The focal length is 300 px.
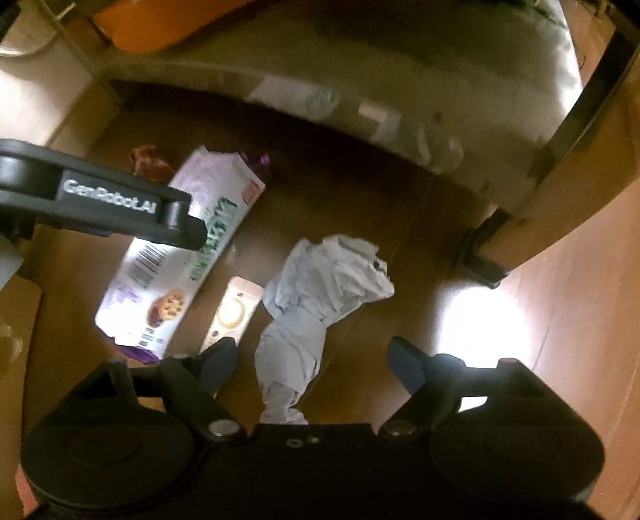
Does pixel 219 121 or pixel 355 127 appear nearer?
pixel 355 127

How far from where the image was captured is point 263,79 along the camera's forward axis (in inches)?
5.62

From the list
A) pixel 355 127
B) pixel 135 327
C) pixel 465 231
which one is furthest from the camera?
pixel 465 231

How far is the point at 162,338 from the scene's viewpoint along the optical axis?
0.669 ft

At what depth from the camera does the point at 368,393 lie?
7.84 inches

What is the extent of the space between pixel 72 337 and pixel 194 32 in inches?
12.80

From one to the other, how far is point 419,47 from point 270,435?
197 millimetres

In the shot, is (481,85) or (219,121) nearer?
(481,85)

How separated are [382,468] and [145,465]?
44mm

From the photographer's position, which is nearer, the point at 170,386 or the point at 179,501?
the point at 179,501

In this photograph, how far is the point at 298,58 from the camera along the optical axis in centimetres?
13.8

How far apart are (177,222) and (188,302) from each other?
0.344 feet

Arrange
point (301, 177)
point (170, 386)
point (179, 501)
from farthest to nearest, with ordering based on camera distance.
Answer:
point (301, 177)
point (170, 386)
point (179, 501)

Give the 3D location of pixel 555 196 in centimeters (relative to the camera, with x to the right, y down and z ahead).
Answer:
(10.7, -3.4, 9.7)

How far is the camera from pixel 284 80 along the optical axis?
0.14m

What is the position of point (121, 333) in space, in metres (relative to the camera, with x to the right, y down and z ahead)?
(-0.139, 0.044, 0.178)

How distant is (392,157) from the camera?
249 millimetres

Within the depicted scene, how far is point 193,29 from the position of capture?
0.509 feet

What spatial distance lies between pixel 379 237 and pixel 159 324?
7.15 inches

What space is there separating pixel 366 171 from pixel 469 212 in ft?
0.32

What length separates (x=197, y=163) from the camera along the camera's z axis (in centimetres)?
21.5

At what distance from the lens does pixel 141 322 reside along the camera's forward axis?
0.614 ft

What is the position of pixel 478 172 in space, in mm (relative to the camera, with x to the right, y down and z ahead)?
(76, -47, 118)
